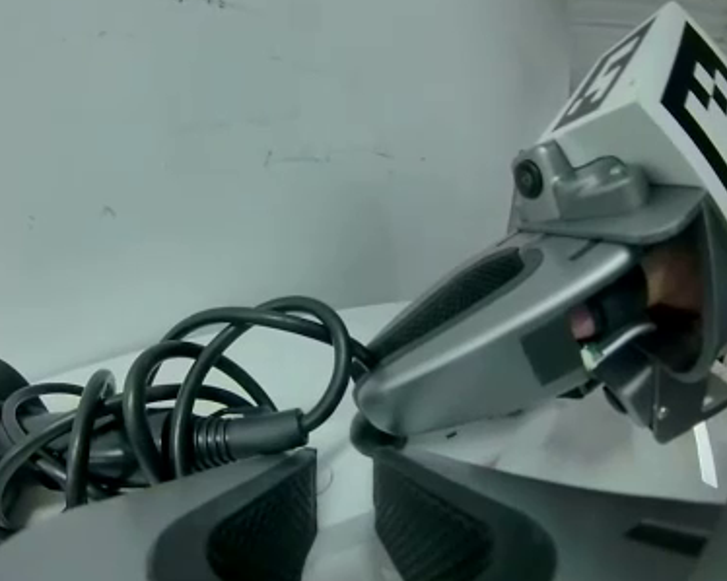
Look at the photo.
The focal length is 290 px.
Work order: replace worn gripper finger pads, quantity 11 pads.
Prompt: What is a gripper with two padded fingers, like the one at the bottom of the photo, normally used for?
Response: Grasping and holding objects

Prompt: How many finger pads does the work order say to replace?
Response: 11 pads

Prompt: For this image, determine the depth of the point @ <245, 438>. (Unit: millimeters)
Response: 99

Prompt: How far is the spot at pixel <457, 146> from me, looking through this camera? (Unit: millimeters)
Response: 559

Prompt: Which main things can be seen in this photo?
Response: Black cable, grippers, patterned marker block, pale wall

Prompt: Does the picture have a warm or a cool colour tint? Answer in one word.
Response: Cool

